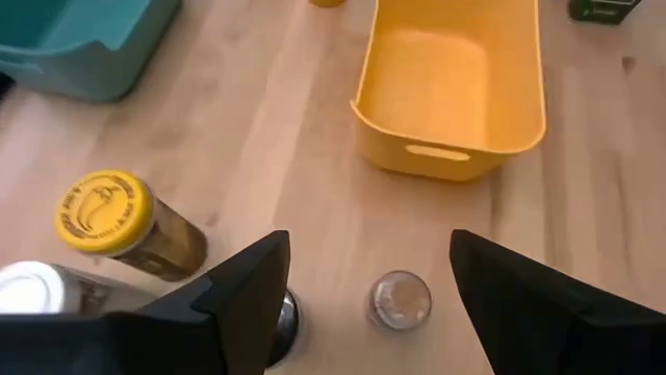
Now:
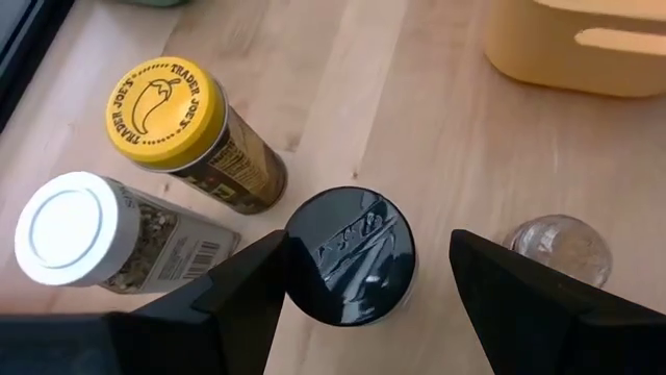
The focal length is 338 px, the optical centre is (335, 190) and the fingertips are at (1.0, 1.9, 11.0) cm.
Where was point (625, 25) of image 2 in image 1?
[428, 145]
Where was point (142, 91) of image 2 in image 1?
[86, 196]
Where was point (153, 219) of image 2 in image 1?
[90, 294]
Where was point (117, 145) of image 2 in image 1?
[64, 239]
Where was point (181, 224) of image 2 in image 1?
[113, 295]
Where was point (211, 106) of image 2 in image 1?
[143, 207]
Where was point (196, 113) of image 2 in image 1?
[130, 212]
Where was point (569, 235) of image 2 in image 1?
[401, 286]
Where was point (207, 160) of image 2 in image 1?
[140, 246]
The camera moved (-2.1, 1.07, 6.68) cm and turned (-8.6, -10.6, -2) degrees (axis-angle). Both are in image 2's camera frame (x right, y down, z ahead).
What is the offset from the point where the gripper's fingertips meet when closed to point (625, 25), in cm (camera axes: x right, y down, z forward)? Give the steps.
In image 1: (428, 145)
Lens distortion: small
Without the rotation = (428, 145) rotated by (8.6, 10.6, 2) degrees = (507, 91)
Disparity in x = 507 − 625 = -118 px
Pixels from centre = 507 − 335 = 172 px
Depth = (focal length × move right − pixels from centre × move ahead) ÷ disparity = (338 × (-2.1) − 172 × 6.68) ÷ (-118) = (-709.8 − 1148.96) ÷ (-118) = -1858.76 ÷ (-118) = 15.8 cm
Right of the camera ≈ 13.7 cm
Down from the camera ≈ -7.8 cm
Offset = (right, down, depth) − fingertips = (13.7, -7.8, 15.8) − (1.0, 1.9, 11.0) = (12.7, -9.7, 4.8) cm
Would closing now pinch that exact spot? no
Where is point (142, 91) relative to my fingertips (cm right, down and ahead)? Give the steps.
In image 1: (86, 196)
Lens distortion: small
Without the rotation = (86, 196) rotated by (8.6, 10.6, 2) degrees = (171, 140)
Disparity in y = 140 − 91 = 49 px
Pixels from centre = 140 − 190 = -50 px
Depth = (focal length × move down − pixels from centre × move ahead) ÷ disparity = (338 × 1.07 − (-50) × 6.68) ÷ 49 = (361.66 − (-334)) ÷ 49 = 695.66 ÷ 49 = 14.2 cm
Right of the camera = (x − centre x) × depth ÷ focal length = (142 − 335) × 14.2 ÷ 338 = -8.1 cm
Down from the camera = (y − centre y) × depth ÷ focal length = (91 − 190) × 14.2 ÷ 338 = -4.2 cm
Offset = (right, down, depth) − fingertips = (-8.1, -4.2, 14.2) − (1.0, 1.9, 11.0) = (-9.1, -6.1, 3.2) cm
Would closing now pinch that exact spot? no
